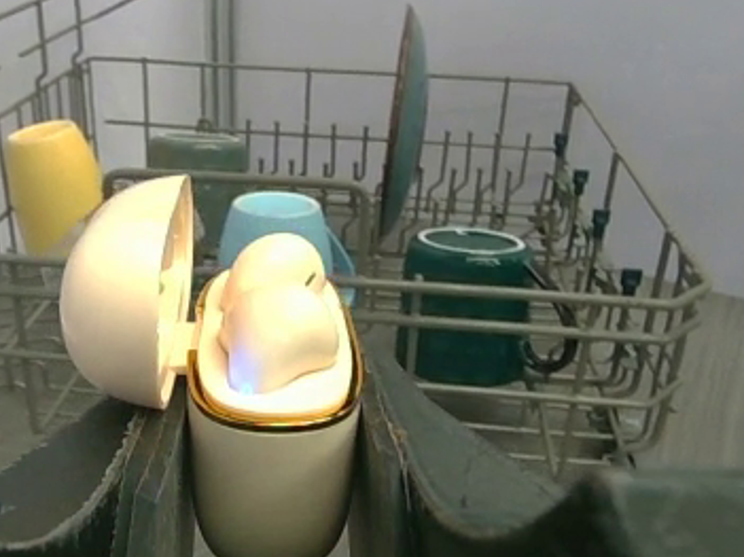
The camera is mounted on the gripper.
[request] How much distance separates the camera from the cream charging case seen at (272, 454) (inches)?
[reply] Around 3.9 inches
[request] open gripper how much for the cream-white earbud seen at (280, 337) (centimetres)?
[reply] Around 1.5 centimetres
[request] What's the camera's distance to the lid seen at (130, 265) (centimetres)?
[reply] Around 9.9 centimetres
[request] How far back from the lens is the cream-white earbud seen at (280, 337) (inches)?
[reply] Around 4.3 inches
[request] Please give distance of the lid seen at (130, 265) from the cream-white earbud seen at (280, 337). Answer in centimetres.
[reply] Around 2.2 centimetres
